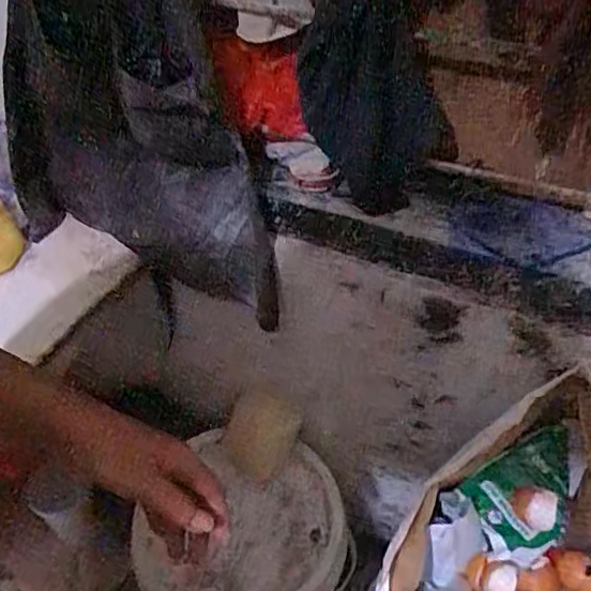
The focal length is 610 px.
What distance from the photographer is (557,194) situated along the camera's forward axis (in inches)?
26.00

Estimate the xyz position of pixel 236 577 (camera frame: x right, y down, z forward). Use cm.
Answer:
(-8.3, 39.2, 85.4)

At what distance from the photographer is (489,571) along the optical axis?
605 mm

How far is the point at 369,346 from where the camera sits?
2.703 ft

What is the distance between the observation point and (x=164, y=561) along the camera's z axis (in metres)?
0.87

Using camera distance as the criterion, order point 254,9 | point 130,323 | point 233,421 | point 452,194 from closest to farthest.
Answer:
point 254,9, point 452,194, point 130,323, point 233,421

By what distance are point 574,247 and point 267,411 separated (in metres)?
0.49

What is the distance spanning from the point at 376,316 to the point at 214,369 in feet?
0.87

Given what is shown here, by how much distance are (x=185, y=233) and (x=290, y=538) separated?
463 millimetres

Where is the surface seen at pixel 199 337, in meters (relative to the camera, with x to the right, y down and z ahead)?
(-0.135, 0.059, 0.864)

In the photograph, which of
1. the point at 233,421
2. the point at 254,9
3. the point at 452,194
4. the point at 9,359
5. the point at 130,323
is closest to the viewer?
the point at 9,359

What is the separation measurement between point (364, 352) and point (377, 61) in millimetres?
392

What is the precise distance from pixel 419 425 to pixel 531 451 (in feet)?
0.79

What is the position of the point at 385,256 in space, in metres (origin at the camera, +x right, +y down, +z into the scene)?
(0.106, -0.046, 0.720)

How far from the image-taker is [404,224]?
2.291 ft

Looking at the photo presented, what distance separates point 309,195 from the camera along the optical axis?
2.394 ft

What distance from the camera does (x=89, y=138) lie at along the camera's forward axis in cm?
71.8

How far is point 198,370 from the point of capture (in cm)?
88.7

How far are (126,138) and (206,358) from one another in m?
0.33

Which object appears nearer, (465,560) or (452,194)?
(465,560)

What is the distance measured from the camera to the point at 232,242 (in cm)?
78.2

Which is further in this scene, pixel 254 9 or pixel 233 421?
pixel 233 421
